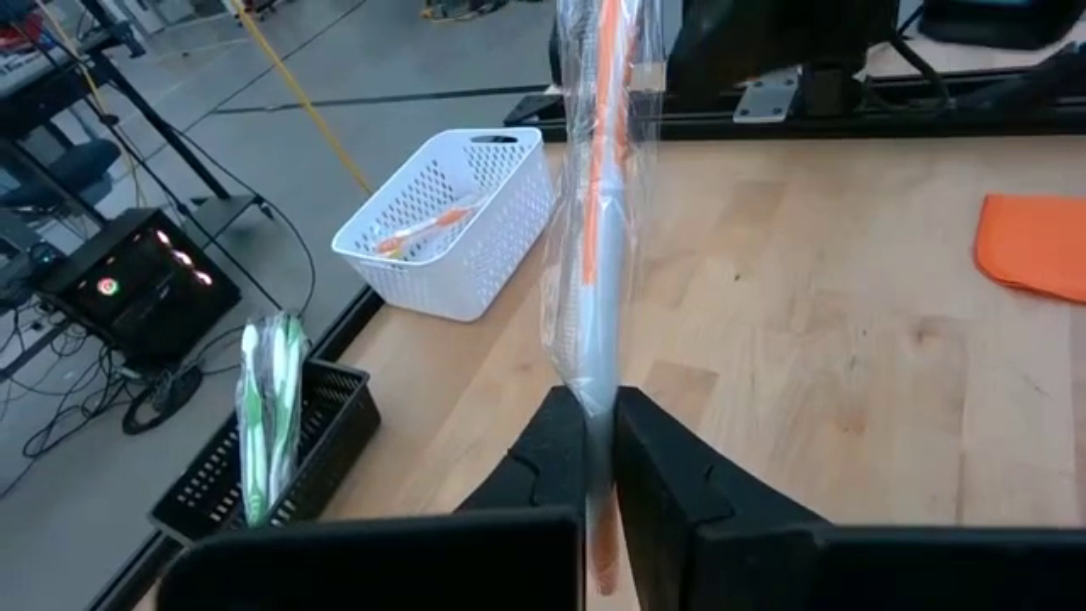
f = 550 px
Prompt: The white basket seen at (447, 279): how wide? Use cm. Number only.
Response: 21.1

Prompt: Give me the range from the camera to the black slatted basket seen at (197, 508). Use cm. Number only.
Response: 41.8

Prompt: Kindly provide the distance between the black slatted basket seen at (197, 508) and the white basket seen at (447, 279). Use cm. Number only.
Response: 26.0

